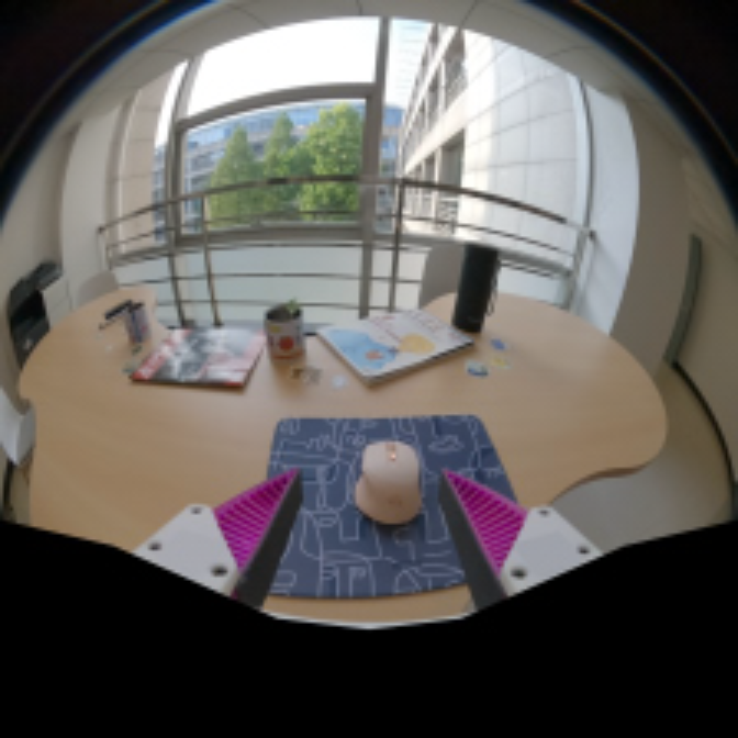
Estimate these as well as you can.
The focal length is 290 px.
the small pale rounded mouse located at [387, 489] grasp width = 6 cm.
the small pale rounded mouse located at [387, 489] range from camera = 27 cm.
